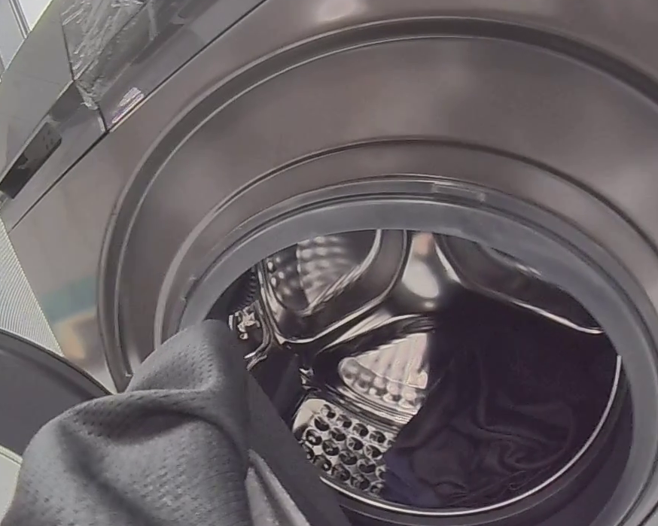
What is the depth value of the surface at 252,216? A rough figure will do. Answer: 21 centimeters
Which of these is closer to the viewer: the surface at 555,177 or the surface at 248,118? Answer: the surface at 555,177
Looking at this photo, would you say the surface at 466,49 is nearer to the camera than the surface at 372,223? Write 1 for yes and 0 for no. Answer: 1
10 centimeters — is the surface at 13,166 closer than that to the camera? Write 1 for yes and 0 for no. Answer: 0
